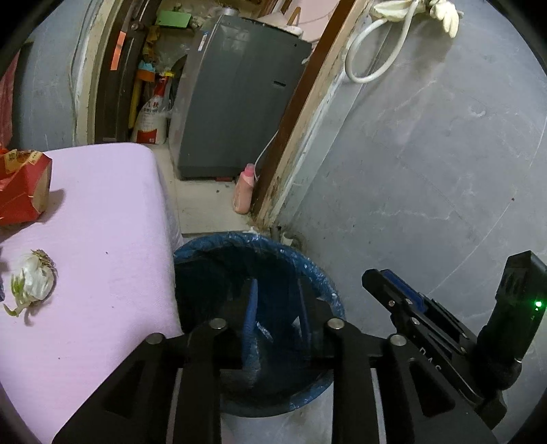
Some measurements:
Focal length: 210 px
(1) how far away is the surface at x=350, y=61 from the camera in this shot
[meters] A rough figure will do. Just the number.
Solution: 0.40
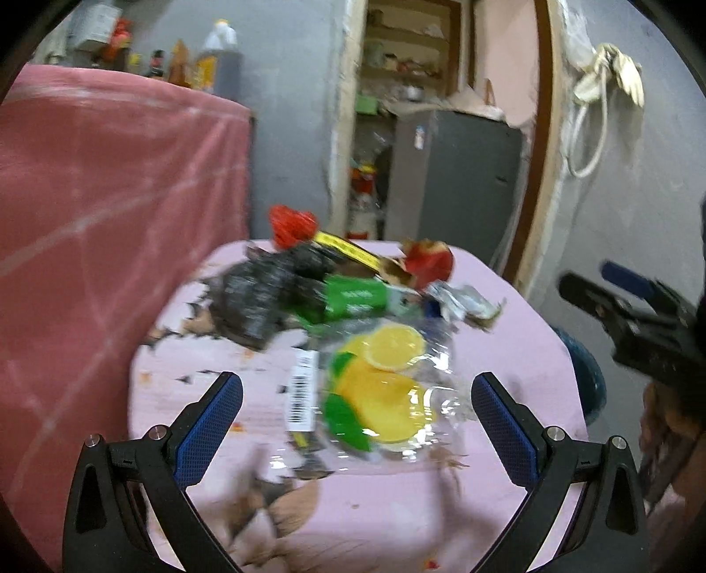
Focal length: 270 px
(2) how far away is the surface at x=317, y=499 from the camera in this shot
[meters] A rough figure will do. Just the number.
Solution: 0.12
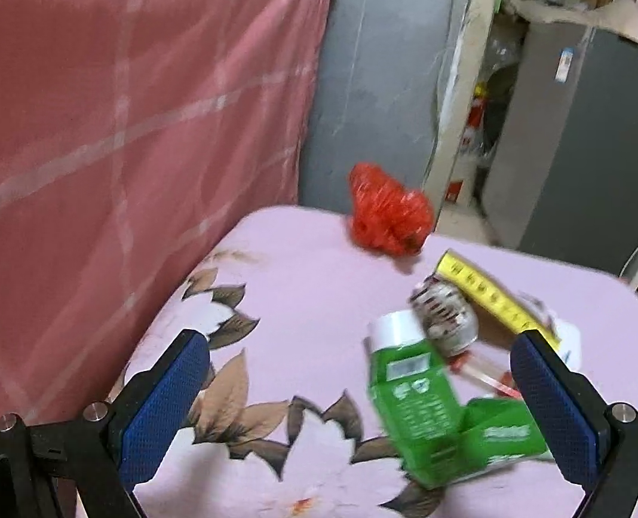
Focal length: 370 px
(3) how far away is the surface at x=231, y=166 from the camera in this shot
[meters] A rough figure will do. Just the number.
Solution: 0.30
